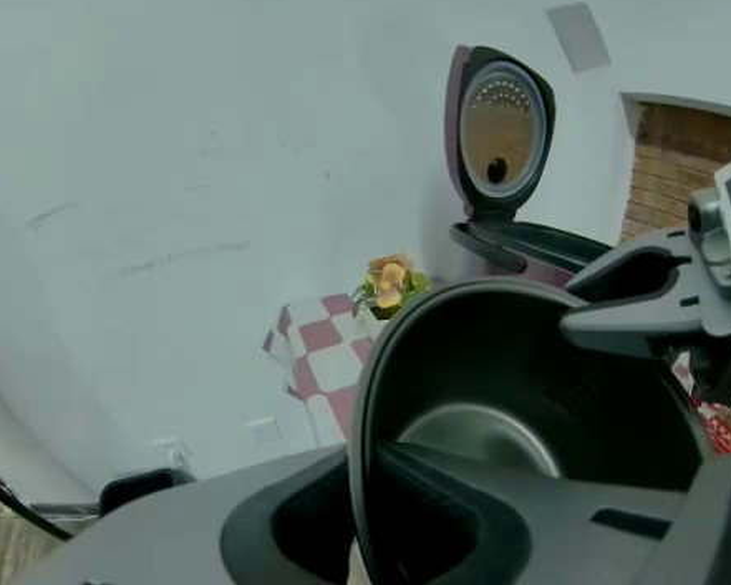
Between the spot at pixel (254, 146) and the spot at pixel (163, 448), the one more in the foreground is the spot at pixel (254, 146).
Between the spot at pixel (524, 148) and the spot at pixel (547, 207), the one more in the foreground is the spot at pixel (524, 148).
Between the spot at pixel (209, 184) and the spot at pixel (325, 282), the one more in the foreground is the spot at pixel (209, 184).
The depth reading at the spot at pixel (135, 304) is 0.387 metres.
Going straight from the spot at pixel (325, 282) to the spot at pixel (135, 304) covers 0.394 metres.
